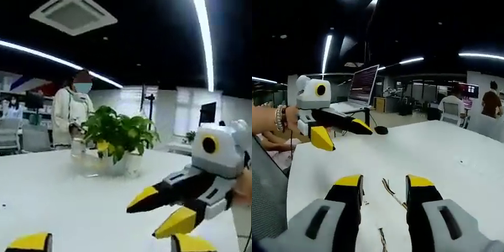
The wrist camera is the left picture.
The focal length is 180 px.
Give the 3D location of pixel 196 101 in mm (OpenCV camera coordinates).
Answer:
(2257, -844, 5332)

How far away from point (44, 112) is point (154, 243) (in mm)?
5629

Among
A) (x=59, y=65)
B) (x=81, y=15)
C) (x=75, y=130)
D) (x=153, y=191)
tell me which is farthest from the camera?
(x=59, y=65)

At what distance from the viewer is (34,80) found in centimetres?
539.8

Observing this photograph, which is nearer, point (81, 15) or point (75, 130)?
point (75, 130)

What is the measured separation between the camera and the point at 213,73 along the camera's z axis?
4.099 meters

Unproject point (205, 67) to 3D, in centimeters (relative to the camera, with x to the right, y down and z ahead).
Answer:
(196.3, -150.4, 394.5)

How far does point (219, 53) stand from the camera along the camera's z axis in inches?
121.17

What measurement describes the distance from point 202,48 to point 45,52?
11.385 feet

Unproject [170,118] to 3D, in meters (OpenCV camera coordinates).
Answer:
(1.435, -0.283, 5.685)

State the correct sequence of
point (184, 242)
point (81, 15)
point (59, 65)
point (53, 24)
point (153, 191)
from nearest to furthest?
point (184, 242)
point (153, 191)
point (81, 15)
point (53, 24)
point (59, 65)

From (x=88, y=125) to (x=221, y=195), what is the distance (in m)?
0.734

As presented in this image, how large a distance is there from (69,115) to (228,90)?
5.031m

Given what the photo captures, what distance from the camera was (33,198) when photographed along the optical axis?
45.0cm

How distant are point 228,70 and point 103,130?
4147 millimetres

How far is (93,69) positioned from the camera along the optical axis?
16.715 ft

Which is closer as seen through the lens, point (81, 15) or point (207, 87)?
point (81, 15)

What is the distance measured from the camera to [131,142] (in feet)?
2.654

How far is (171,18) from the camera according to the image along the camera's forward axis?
238.7cm

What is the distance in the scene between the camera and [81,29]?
8.804ft

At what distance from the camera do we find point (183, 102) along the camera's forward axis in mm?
5542

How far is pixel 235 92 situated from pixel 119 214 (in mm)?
5590

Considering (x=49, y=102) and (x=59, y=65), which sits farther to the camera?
(x=49, y=102)
